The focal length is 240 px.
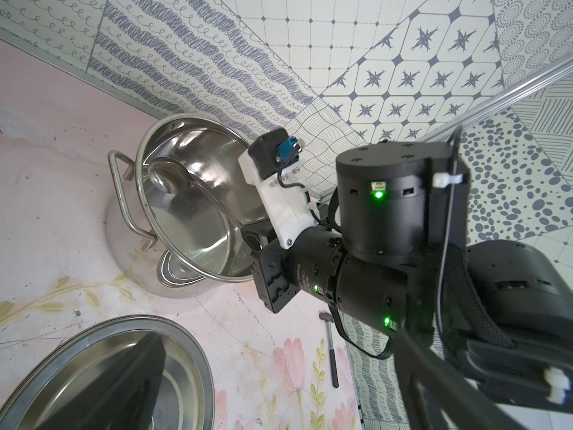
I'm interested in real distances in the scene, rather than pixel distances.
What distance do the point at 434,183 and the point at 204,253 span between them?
0.452 metres

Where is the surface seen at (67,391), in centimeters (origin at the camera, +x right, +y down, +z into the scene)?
(-26.6, 20.1, 28.7)

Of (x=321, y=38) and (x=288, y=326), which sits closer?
(x=321, y=38)

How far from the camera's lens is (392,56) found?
1.763 ft

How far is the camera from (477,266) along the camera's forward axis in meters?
0.165

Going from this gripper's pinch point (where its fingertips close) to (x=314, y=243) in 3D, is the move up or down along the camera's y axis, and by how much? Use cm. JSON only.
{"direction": "up", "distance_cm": 2.6}

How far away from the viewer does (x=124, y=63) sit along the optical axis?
45.7 cm

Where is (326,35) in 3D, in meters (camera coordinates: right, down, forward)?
(0.078, -0.335, 0.476)

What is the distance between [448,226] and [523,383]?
0.079 meters

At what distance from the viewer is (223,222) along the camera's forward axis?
1.834 ft

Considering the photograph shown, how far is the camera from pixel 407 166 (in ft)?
0.418

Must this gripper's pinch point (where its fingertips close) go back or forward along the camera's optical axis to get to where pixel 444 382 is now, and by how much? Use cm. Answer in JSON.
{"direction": "back", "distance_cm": 2.6}

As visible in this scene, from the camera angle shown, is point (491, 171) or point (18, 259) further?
point (491, 171)

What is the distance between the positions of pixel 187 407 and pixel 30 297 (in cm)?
26.1

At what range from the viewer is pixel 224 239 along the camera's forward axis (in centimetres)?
54.3

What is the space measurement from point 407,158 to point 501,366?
0.366ft

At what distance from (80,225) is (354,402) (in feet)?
2.481

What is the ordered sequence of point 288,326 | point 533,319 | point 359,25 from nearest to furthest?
point 533,319 < point 359,25 < point 288,326

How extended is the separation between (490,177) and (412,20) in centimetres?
44.4

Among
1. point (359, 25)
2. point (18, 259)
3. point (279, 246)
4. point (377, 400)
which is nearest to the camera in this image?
point (279, 246)

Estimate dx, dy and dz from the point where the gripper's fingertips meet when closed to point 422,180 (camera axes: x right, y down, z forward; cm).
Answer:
(7.6, -6.6, 3.5)

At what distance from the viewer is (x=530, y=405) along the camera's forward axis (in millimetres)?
130

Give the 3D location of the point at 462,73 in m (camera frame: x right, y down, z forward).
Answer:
(0.435, -0.327, 0.606)

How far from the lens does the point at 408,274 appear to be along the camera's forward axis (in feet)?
0.492

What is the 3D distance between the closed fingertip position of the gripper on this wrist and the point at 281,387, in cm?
51.9

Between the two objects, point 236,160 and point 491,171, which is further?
point 491,171

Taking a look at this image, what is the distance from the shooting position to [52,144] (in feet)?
1.203
